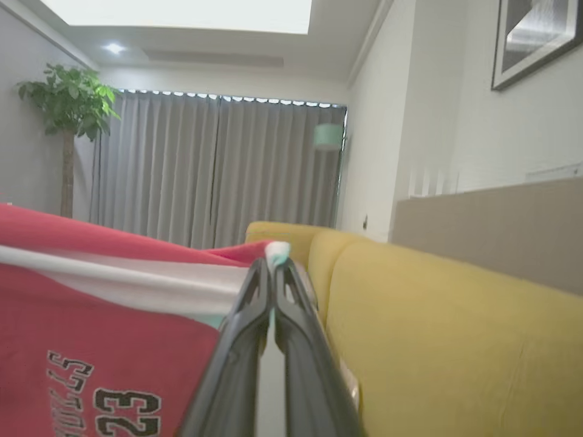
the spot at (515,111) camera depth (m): 1.2
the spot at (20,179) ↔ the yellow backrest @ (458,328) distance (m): 3.4
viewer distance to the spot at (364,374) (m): 0.7
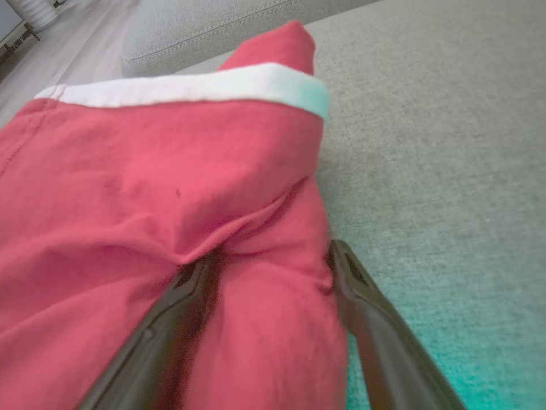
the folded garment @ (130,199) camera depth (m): 0.1
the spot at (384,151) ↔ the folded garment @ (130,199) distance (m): 0.1
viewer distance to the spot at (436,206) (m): 0.1
